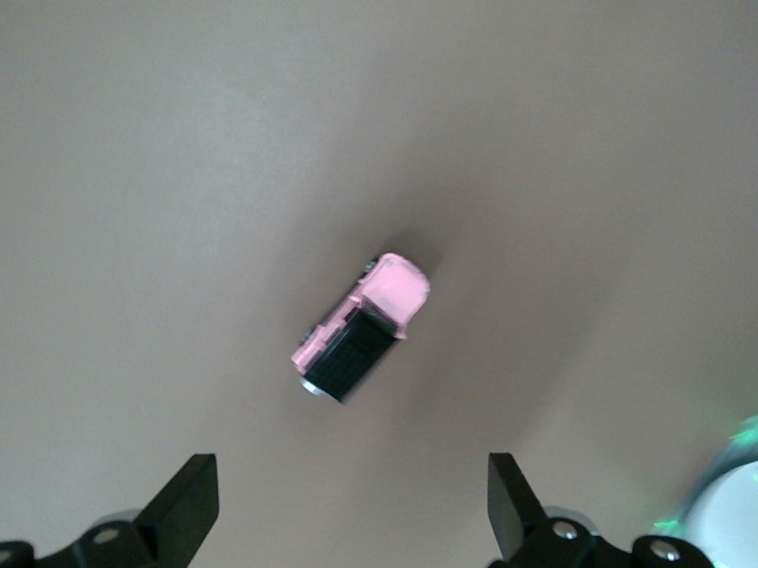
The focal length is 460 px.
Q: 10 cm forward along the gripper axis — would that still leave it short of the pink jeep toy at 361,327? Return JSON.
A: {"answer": true}
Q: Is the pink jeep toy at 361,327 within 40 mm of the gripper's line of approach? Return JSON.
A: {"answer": true}
